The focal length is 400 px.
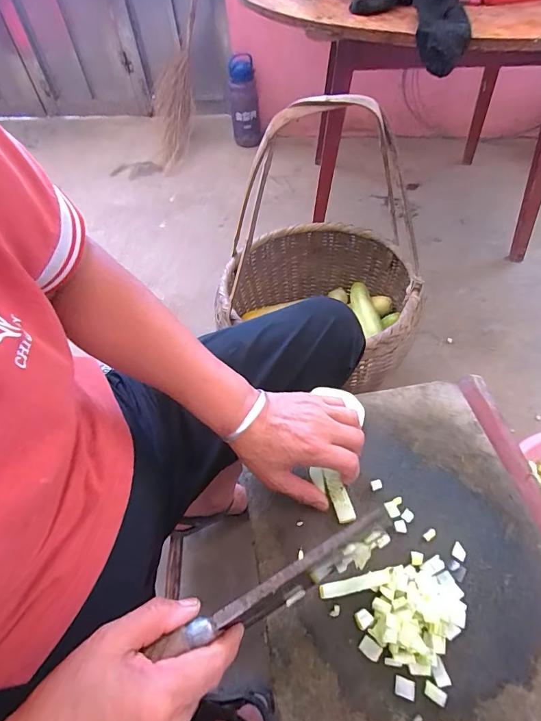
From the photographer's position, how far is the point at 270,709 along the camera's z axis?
58.5cm

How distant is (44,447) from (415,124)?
1937mm

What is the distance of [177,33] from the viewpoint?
1.507 metres

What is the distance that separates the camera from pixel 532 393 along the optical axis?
914 millimetres

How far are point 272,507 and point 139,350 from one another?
0.671 feet

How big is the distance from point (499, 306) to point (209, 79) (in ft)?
4.644

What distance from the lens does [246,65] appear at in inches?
56.46

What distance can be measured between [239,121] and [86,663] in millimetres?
1787

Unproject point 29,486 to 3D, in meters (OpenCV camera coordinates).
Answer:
(-0.149, 0.077, 0.253)

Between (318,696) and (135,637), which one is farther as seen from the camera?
(318,696)

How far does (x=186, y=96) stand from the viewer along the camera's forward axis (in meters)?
1.582

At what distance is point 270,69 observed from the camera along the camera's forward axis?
138.9 cm

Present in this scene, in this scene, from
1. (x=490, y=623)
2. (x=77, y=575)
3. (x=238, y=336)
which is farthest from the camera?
(x=238, y=336)

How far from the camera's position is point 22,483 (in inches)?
9.80

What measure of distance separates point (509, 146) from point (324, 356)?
1.794 m

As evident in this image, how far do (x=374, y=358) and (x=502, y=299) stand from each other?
2.192 ft

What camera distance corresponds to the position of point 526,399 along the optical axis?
904mm

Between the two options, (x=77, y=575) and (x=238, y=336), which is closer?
(x=77, y=575)

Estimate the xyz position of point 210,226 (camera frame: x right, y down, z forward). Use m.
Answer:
(-0.214, -0.487, 1.398)

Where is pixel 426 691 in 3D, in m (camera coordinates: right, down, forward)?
(0.123, 0.259, 0.325)

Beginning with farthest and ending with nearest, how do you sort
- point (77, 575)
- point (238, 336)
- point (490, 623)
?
point (238, 336)
point (490, 623)
point (77, 575)

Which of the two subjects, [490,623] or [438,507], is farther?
[438,507]

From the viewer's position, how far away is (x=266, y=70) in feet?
4.628
